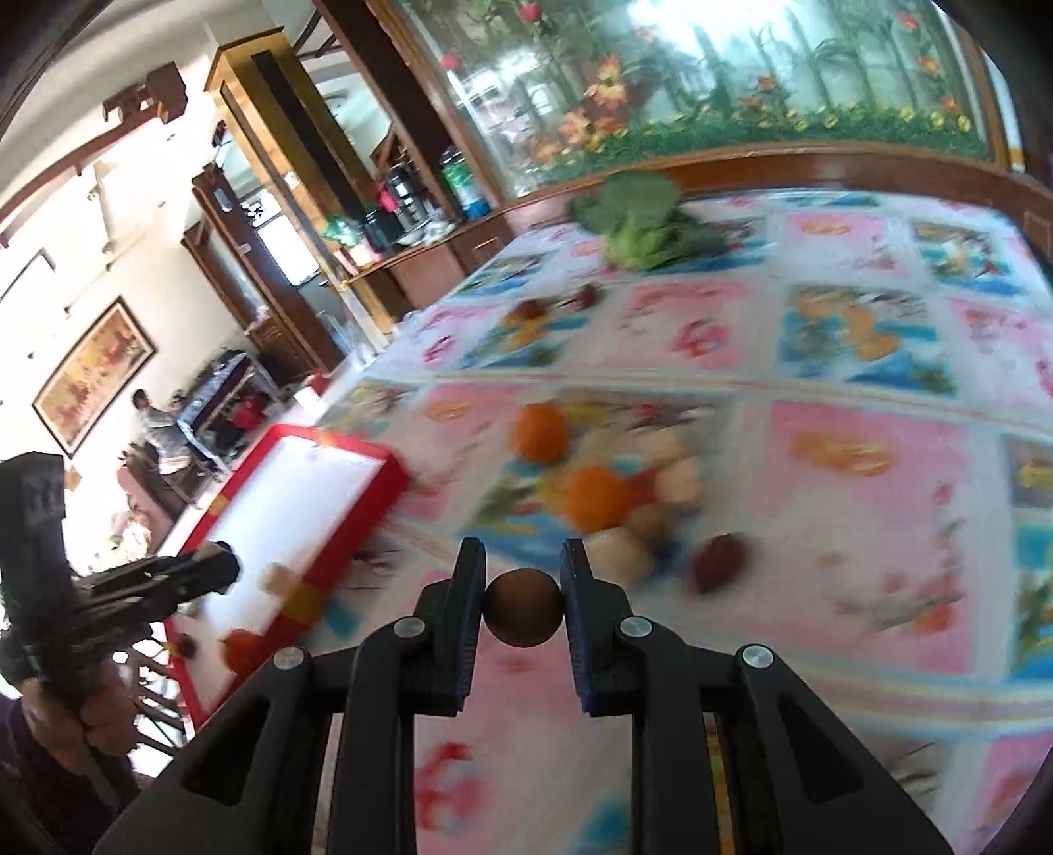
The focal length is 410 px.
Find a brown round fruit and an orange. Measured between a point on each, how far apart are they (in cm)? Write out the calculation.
Brown round fruit: pixel (520, 601), depth ≈ 10.6 cm
Orange: pixel (597, 497), depth ≈ 17.6 cm
Gap across the image ≈ 3.9 cm
Depth gap = 17.6 − 10.6 = 7.0 cm
Straight-line distance = √(gap across the image² + depth gap²) = √(3.9² + 7.0²) = 8.0 cm
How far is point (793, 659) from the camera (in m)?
0.108
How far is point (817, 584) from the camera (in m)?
0.122
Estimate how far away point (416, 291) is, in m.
1.712
